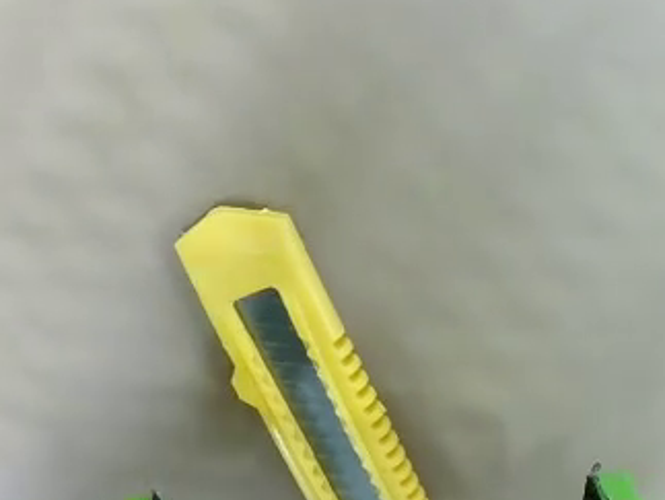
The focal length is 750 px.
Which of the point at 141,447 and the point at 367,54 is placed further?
the point at 141,447

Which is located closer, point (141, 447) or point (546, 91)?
point (546, 91)

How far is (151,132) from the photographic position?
0.140 meters

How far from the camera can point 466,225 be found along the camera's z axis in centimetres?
14.7

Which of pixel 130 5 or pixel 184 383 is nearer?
pixel 130 5

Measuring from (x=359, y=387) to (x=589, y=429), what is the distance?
5.7cm

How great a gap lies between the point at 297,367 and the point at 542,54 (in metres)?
0.078

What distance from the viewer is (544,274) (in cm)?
15.0

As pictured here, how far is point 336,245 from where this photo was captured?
14.8 centimetres

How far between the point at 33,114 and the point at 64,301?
0.129 ft

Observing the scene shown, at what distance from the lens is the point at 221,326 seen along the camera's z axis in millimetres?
144

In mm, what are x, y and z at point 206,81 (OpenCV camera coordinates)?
(-24, -32, 137)

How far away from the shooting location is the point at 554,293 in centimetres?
15.1

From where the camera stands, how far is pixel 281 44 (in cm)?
13.6

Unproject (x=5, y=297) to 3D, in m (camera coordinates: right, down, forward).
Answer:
(-0.070, 0.010, 0.149)

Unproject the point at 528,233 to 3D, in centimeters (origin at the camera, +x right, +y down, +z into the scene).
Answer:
(4.0, -0.3, 14.8)

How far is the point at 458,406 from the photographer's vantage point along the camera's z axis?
158 millimetres

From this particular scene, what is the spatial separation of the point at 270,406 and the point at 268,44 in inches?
2.81

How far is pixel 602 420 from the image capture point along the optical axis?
6.34 inches

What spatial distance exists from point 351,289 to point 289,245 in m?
0.017
